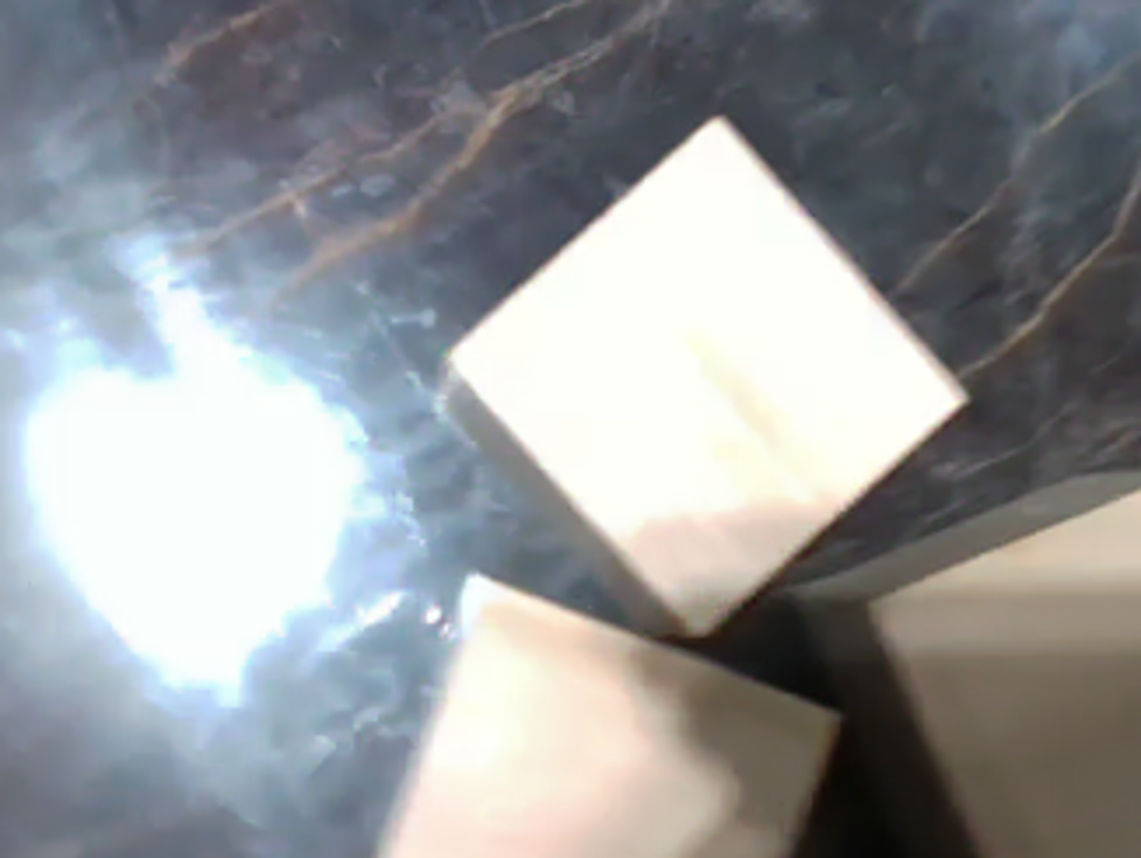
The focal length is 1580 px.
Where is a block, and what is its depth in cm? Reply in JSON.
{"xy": [698, 383], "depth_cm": 25.3}
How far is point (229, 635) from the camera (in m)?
0.31
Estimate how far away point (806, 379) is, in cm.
25.3
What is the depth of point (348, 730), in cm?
30.8
